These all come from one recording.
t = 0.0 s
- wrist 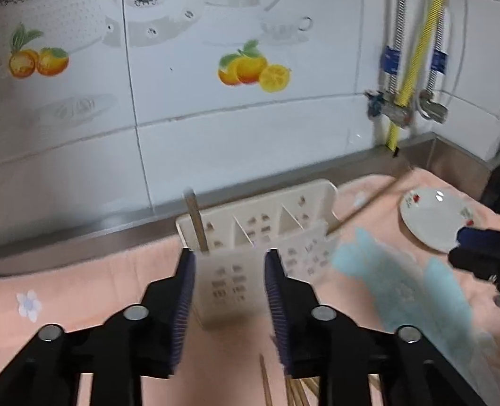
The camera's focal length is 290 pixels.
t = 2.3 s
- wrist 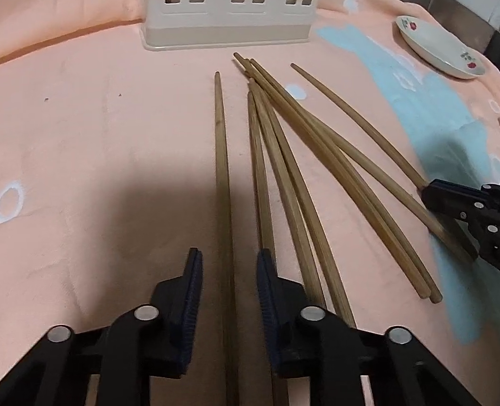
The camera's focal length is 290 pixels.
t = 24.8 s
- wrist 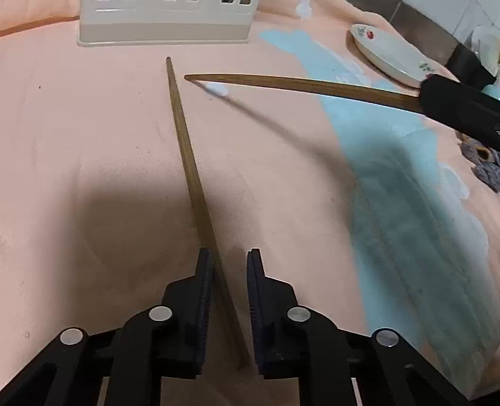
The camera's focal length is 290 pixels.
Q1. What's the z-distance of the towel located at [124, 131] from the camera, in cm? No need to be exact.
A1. 17 cm

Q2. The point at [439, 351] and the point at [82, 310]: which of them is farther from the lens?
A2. the point at [439, 351]

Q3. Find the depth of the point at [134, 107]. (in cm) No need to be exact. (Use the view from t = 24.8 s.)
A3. 18 cm

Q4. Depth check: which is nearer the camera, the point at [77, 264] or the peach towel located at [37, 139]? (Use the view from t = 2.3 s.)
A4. the point at [77, 264]

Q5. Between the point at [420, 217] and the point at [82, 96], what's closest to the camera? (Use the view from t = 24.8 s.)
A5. the point at [82, 96]

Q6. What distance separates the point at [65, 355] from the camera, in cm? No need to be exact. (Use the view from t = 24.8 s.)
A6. 6 cm

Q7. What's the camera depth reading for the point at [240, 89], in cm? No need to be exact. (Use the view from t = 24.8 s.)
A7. 23 cm

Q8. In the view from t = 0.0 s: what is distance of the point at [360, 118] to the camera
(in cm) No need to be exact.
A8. 45 cm

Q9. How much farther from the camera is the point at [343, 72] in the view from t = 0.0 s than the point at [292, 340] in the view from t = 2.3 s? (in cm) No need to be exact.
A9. 31 cm

